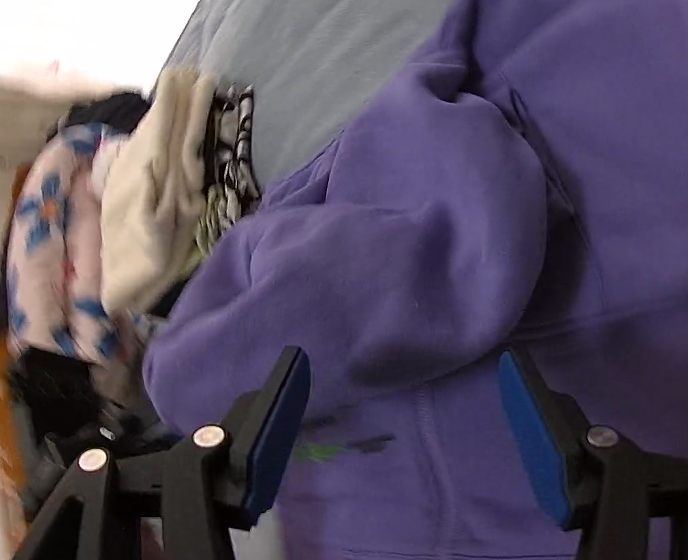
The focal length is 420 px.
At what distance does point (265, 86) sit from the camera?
492 millimetres

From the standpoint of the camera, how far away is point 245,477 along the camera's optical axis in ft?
0.230

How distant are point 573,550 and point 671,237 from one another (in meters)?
0.156

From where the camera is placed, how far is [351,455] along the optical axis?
0.979ft

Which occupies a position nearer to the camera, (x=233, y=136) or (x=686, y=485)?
(x=686, y=485)

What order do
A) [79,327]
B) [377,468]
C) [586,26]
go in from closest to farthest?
[586,26] → [377,468] → [79,327]

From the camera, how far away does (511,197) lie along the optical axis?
0.155 m

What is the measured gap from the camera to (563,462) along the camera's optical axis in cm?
6.5

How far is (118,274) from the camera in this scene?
0.537 metres

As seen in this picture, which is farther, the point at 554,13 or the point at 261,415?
the point at 554,13

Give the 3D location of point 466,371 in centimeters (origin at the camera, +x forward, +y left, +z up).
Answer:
(22.4, -6.8, -5.2)

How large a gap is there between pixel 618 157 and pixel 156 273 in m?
0.522

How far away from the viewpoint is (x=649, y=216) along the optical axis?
0.469ft

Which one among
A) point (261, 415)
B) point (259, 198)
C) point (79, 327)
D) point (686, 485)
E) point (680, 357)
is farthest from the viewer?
point (79, 327)

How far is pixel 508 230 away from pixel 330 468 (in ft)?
0.818

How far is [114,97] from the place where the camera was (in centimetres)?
110.3

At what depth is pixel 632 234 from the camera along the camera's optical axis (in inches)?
5.92

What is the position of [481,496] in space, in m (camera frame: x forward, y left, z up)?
(0.203, -0.072, -0.123)

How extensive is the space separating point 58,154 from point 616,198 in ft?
3.731

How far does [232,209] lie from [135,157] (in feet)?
0.781

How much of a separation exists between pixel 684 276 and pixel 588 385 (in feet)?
0.220

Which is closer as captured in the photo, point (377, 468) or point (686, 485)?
point (686, 485)

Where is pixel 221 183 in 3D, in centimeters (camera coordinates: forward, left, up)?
(49.1, 15.3, 11.5)
